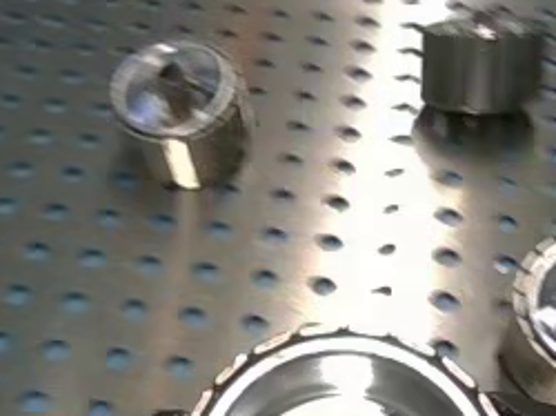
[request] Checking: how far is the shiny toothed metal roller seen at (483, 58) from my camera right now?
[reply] Approximately 0.243 m
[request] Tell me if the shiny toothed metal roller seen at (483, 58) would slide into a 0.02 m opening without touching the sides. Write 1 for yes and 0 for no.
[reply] 0
